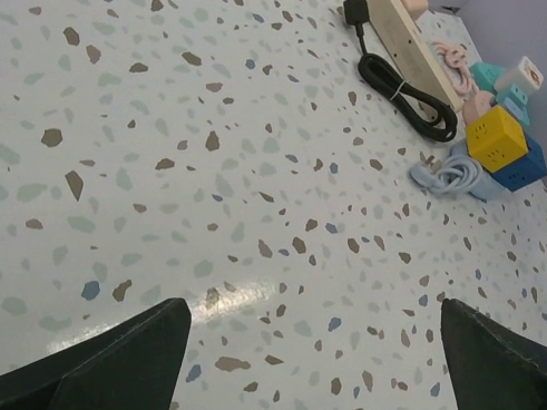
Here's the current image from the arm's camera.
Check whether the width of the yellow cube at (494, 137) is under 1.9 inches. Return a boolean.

False

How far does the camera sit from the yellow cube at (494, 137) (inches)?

23.4

